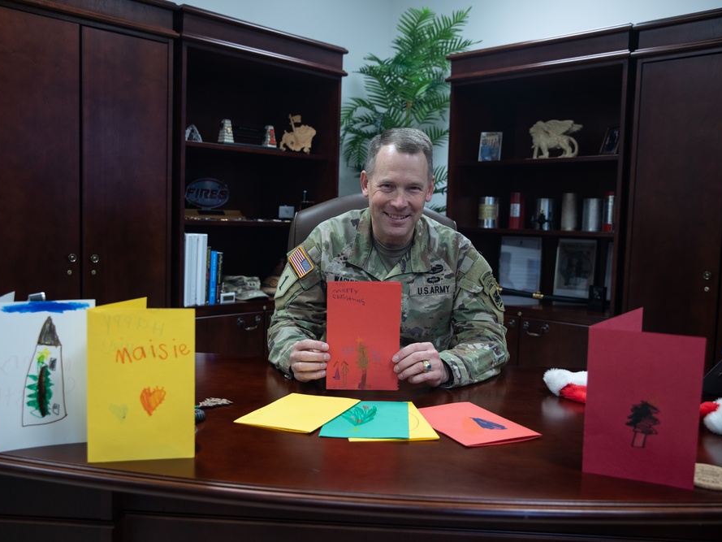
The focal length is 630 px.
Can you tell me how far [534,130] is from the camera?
3.27 meters

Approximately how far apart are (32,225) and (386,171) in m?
1.48

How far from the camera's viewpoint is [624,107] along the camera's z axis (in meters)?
2.75

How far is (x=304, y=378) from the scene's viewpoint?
1.36 metres

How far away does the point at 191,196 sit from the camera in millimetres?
3073

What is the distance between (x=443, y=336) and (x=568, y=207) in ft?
5.67

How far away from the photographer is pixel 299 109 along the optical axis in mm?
3518

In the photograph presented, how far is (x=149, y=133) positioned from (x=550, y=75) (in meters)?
1.85

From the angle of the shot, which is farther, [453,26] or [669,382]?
[453,26]

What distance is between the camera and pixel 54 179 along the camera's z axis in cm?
241

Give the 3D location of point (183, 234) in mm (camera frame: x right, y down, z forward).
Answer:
(-784, -161, 2775)

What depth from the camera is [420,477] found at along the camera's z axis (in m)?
0.90

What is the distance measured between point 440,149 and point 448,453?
321cm

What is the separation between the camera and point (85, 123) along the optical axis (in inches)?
97.3

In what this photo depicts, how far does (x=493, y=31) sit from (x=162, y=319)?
3.32 metres

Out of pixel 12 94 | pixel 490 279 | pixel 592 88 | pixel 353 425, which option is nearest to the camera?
pixel 353 425

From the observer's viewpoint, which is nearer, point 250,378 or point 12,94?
point 250,378

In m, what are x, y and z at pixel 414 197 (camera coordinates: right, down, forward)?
(0.14, -0.20, 1.70)

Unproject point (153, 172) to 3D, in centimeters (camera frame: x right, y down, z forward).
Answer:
(-89, -42, 268)

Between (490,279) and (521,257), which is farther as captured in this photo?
(521,257)

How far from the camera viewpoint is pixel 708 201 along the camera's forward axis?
8.47ft

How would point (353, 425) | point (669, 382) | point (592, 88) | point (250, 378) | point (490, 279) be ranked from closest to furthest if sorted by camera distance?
point (669, 382) → point (353, 425) → point (250, 378) → point (490, 279) → point (592, 88)

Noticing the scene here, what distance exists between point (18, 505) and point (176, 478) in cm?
33
